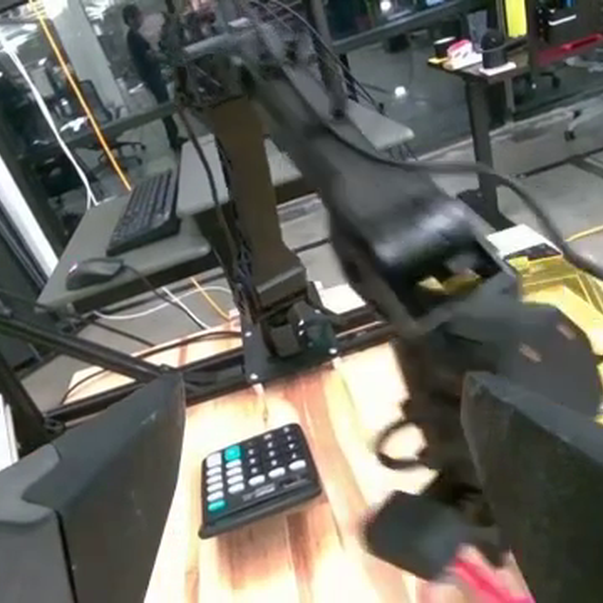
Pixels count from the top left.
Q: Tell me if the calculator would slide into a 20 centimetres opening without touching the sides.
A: yep
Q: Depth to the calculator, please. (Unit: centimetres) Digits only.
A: 54.1
